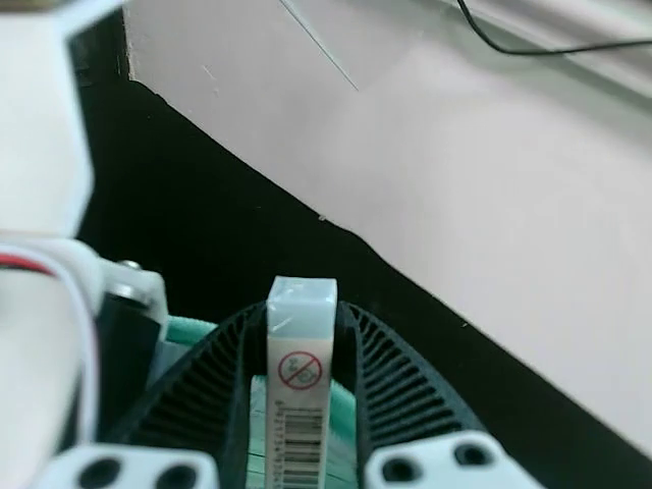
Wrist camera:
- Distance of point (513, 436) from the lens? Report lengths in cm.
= 36.9
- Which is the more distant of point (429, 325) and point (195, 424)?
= point (429, 325)
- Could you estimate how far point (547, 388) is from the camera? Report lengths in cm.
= 38.9
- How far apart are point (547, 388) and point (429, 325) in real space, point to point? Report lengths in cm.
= 10.8
